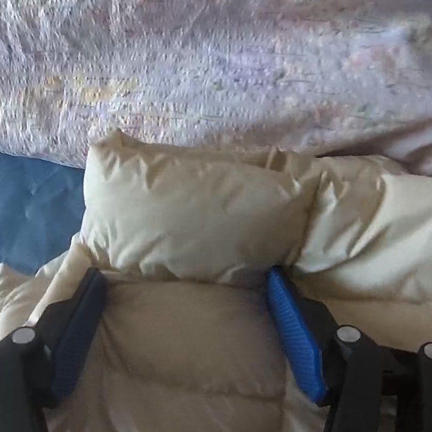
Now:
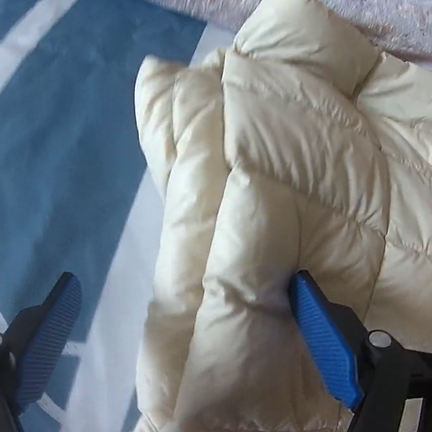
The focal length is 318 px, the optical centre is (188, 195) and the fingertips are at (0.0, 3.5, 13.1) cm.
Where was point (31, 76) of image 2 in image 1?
out of view
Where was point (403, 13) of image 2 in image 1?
[352, 71]
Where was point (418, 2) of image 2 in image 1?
[378, 39]
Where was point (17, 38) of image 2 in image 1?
out of view
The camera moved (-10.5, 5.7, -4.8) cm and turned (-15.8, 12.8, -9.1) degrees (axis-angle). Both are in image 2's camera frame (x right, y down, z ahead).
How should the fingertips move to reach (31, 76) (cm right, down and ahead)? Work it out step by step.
In image 1: out of view, so can't triangulate
Depth by eye ≈ 18.1 cm
Right of the camera ≈ -10.4 cm
Down from the camera ≈ -7.9 cm
Offset = (right, down, depth) - fingertips = (-10.4, -7.9, 18.1) - (0.0, 3.5, 13.1) = (-10.4, -11.4, 5.0) cm
Is that point where the fingertips would close? no
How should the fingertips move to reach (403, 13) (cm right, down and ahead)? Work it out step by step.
In image 1: (352, 71)
Lens distortion: too large to triangulate
Depth by eye ≈ 17.9 cm
Right of the camera ≈ 17.3 cm
Down from the camera ≈ -14.7 cm
Offset = (right, down, depth) - fingertips = (17.3, -14.7, 17.9) - (0.0, 3.5, 13.1) = (17.3, -18.2, 4.8) cm
Is that point where the fingertips would close? no
